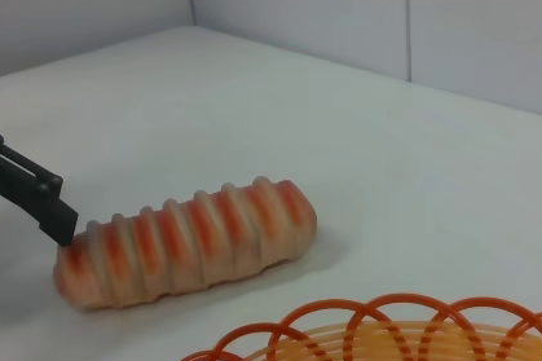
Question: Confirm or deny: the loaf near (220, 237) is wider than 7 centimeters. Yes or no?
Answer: no

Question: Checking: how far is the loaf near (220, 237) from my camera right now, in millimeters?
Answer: 419 millimeters

